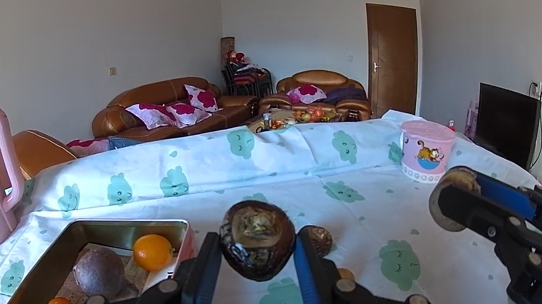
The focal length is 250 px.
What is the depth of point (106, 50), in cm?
203.8
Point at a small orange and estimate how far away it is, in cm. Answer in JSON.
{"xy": [153, 249], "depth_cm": 20.6}
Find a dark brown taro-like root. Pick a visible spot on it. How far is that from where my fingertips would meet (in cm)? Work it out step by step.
Where the fingertips would meet: pixel (256, 241), depth ~ 13.1 cm
Dark brown taro-like root: pixel (256, 232), depth ~ 10.9 cm
Ahead = object depth - fingertip depth = 10.9 - 13.1 = -2.2 cm
Right of the fingertips ~ 0.0 cm
Down from the fingertips ~ -1.0 cm
Distance = sqrt(ahead**2 + right**2 + down**2) = sqrt((-2.2)**2 + 0.0**2 + (-1.0)**2) = 2.4 cm
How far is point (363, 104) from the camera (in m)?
2.928
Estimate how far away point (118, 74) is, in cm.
226.8
